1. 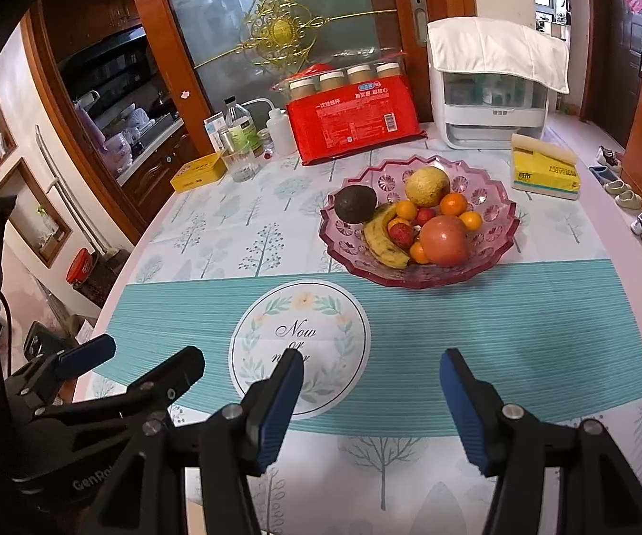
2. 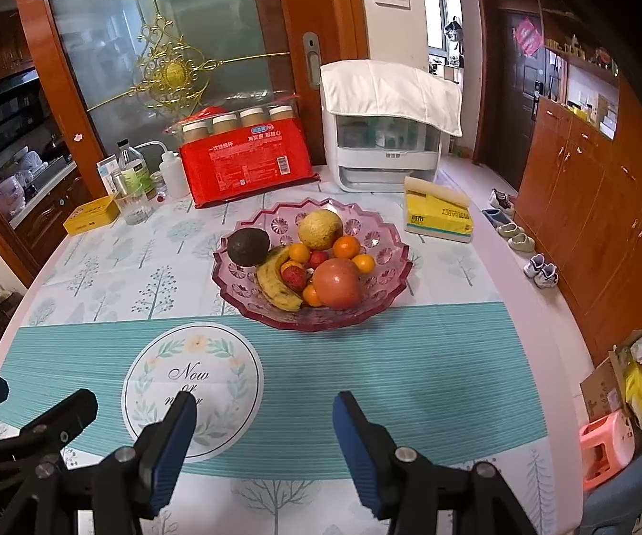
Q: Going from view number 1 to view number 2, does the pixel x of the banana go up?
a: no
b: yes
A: a
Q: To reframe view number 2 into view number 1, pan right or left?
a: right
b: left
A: b
